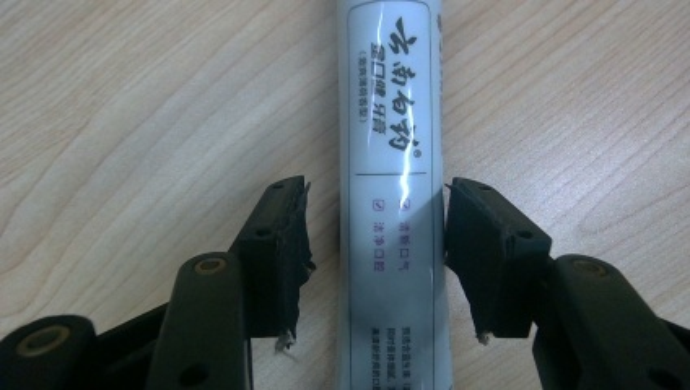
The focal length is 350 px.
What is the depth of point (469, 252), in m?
0.084
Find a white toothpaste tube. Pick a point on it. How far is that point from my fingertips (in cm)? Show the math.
Where the fingertips would meet: at (375, 218), depth: about 11.4 cm
White toothpaste tube: at (394, 345), depth: about 9.5 cm
Forward = object depth - fingertip depth = 9.5 - 11.4 = -1.9 cm
Right of the fingertips: about 0.4 cm
Down from the fingertips: about 3.3 cm
Distance = sqrt(forward^2 + right^2 + down^2) = sqrt((-1.9)^2 + 0.4^2 + 3.3^2) = 3.8 cm
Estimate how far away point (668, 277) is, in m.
0.116
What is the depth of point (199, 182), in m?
0.123
